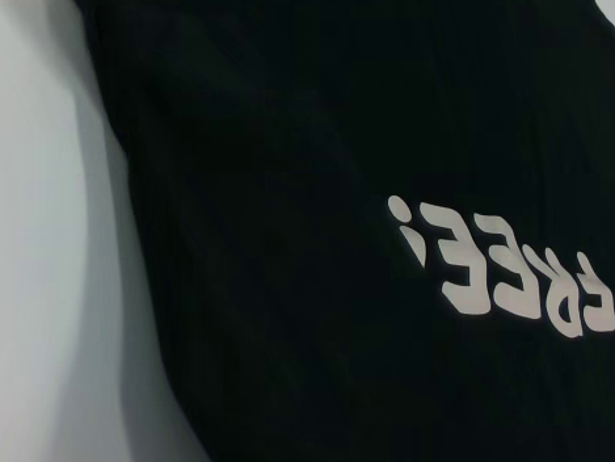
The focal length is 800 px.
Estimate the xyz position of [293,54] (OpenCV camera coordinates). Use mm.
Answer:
(-6, -75, 342)

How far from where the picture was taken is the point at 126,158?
254 millimetres

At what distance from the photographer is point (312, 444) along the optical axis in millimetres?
237

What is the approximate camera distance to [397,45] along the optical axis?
0.409 meters

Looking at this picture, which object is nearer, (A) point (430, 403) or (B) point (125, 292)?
(B) point (125, 292)

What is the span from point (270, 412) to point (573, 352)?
0.691 feet

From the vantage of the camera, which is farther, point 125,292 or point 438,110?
point 438,110

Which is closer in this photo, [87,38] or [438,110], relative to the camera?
[87,38]

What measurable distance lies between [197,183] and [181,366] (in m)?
0.060

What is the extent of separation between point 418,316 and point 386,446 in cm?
5.7

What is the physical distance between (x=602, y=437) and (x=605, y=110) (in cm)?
26.7

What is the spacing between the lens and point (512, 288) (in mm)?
377

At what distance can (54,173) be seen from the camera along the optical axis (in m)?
0.233

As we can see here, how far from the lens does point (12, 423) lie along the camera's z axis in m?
0.191

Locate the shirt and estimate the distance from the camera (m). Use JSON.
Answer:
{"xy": [370, 120], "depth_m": 0.362}

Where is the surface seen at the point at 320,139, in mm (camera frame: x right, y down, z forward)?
(5, -33, 292)

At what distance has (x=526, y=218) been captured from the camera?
42.0 cm

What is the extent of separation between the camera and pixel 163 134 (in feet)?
0.821
